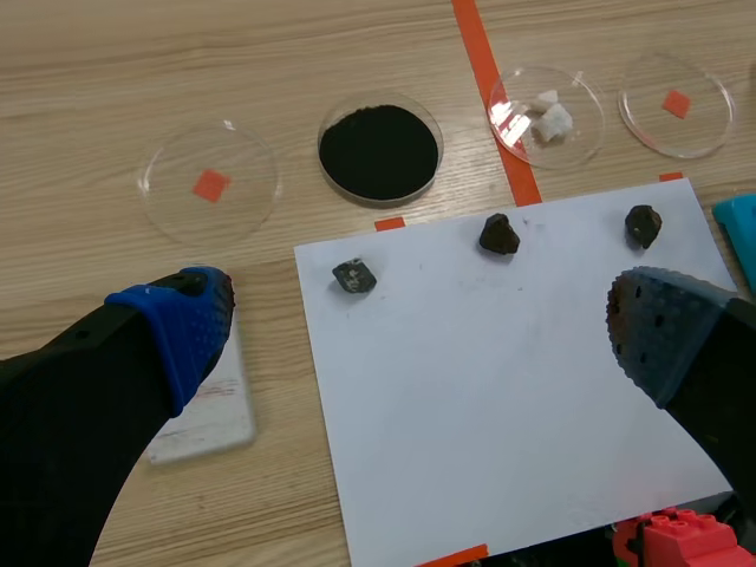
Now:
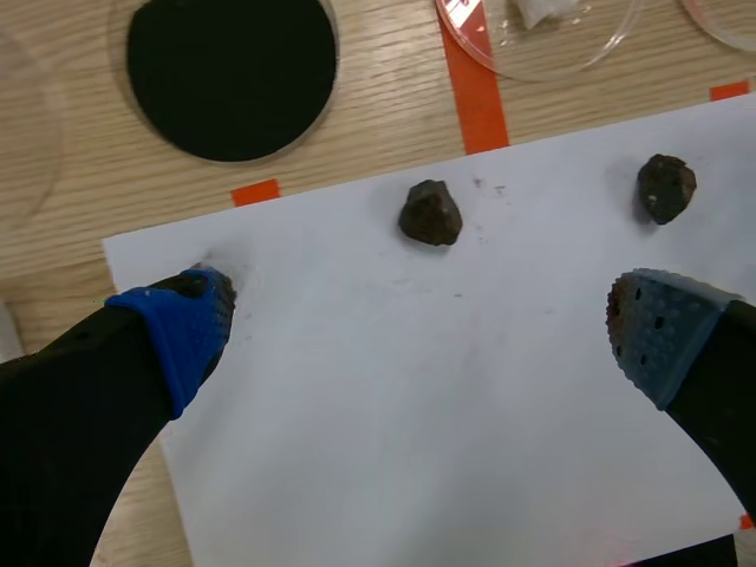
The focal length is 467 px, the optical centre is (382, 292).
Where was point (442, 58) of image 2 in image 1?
[498, 156]
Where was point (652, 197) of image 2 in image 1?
[636, 229]
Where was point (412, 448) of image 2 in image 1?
[496, 395]
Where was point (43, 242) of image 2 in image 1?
[257, 247]
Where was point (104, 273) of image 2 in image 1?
[292, 267]
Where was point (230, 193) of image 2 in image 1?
[374, 223]
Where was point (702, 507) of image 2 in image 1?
hidden
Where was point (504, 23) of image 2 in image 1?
[532, 139]
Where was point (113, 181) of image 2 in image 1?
[304, 214]
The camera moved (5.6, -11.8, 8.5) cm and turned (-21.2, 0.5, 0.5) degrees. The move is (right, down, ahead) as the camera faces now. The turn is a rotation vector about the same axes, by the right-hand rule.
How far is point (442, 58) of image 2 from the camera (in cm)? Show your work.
Match in image 1: (498, 156)
Lens distortion: small
Without the rotation = (498, 156) rotated by (21.2, -0.5, -0.5) degrees = (515, -66)
Shift in y = -66 - 58 = -124 px
Pixels from centre = -66 - 292 = -358 px
Depth = (focal length × move down - pixels from centre × move ahead) / shift = (467 × (-11.8) - (-358) × 8.5) / (-124) = (-5510.6 - (-3043)) / (-124) = -2467.6 / (-124) = 19.9 cm
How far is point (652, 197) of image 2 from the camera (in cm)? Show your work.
Match in image 1: (636, 229)
Lens distortion: small
Without the rotation = (636, 229) rotated by (21.2, -0.5, -0.5) degrees = (662, 33)
Shift in y = 33 - 197 = -164 px
Pixels from centre = 33 - 292 = -259 px
Depth = (focal length × move down - pixels from centre × move ahead) / shift = (467 × (-11.8) - (-259) × 8.5) / (-164) = (-5510.6 - (-2201.5)) / (-164) = -3309.1 / (-164) = 20.2 cm
